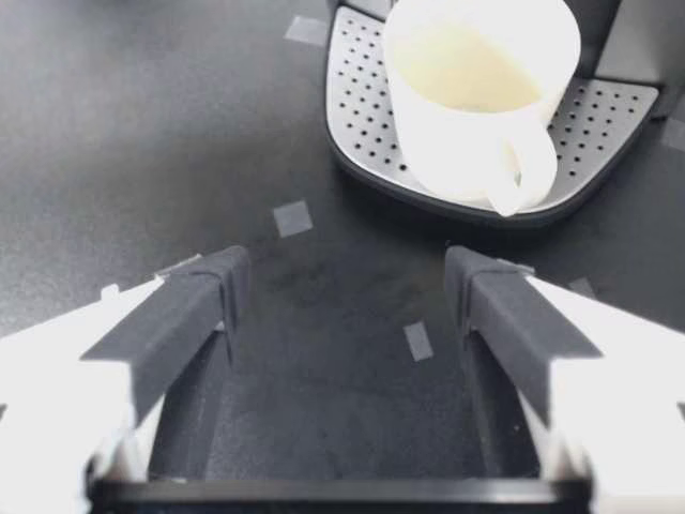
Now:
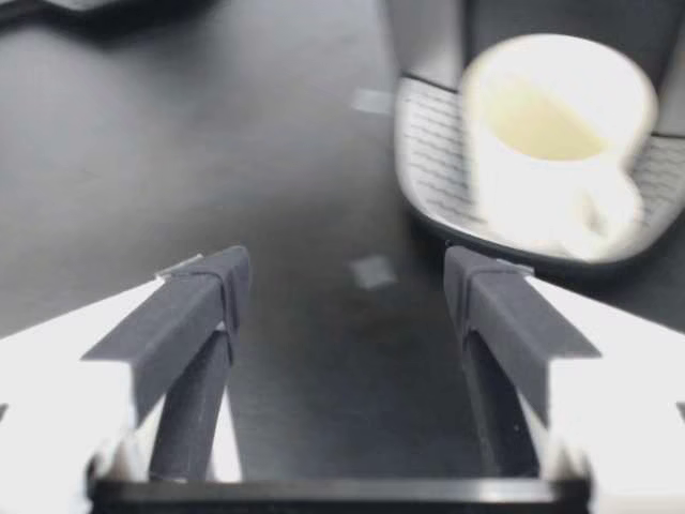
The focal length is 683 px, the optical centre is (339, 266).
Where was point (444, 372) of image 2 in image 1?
[364, 326]
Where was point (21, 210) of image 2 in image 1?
out of view
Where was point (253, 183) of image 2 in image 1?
[172, 119]
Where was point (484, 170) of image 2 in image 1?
[404, 117]
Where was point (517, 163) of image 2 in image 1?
[434, 112]
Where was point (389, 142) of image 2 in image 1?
[319, 77]
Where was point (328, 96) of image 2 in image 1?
[257, 23]
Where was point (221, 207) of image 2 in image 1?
[137, 144]
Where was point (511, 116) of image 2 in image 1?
[439, 55]
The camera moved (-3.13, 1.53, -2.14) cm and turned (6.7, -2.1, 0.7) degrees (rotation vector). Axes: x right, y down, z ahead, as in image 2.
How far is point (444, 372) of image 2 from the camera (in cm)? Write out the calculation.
In image 1: (364, 326)
Lens distortion: small
Corrected for the turn = (364, 326) rotated by (-6.7, 2.1, -0.7) degrees = (391, 407)
Disparity in x = 391 − 444 = -53 px
Pixels from centre = 391 − 339 = 52 px
Depth = (focal length × move right − pixels from centre × move ahead) ÷ disparity = (683 × (-3.13) − 52 × (-2.14)) ÷ (-53) = (-2137.79 − (-111.28)) ÷ (-53) = -2026.51 ÷ (-53) = 38.2 cm
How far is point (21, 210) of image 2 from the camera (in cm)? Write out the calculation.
In image 1: out of view, so can't triangulate
Estimated depth ≈ 46.8 cm
